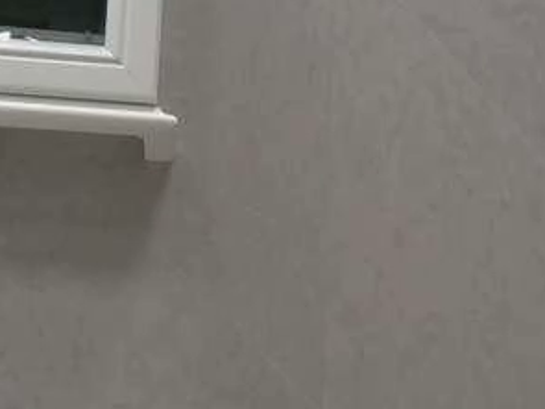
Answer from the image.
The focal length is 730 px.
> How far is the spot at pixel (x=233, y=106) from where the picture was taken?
About 77.8 centimetres
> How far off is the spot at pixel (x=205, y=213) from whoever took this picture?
About 75.1 centimetres
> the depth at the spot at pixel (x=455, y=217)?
About 79.2 centimetres
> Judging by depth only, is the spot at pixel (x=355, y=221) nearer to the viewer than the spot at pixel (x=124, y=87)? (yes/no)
No
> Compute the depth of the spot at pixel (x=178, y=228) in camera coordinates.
About 74.3 centimetres
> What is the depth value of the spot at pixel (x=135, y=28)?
About 65.8 centimetres
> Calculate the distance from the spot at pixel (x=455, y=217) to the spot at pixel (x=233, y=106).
About 26.8 centimetres
